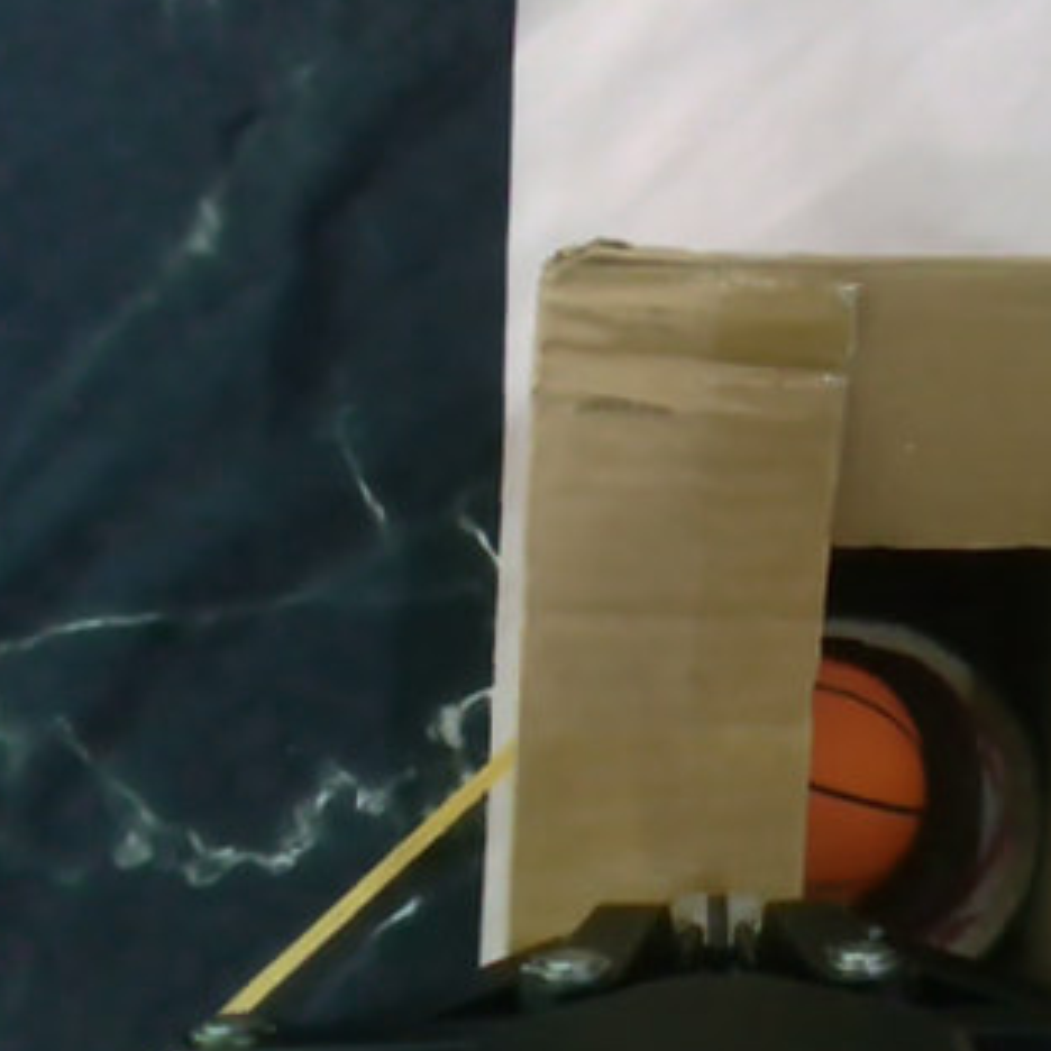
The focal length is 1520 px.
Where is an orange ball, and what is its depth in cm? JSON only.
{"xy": [864, 779], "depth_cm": 33.5}
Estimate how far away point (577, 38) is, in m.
0.396
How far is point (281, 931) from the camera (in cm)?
38.3
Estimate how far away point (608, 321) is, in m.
0.248
